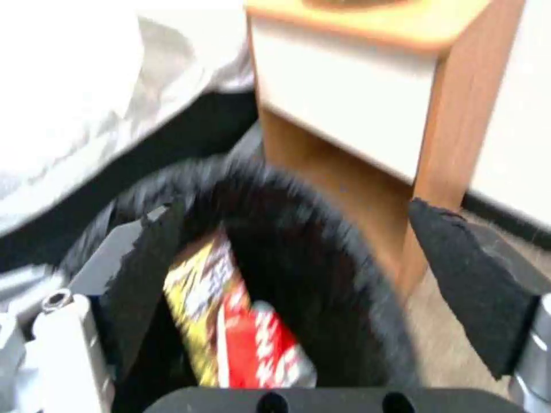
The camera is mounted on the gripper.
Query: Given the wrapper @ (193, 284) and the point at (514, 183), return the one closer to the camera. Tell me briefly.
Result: Of the wrapper @ (193, 284) and the point at (514, 183), the camera is closer to the wrapper @ (193, 284).
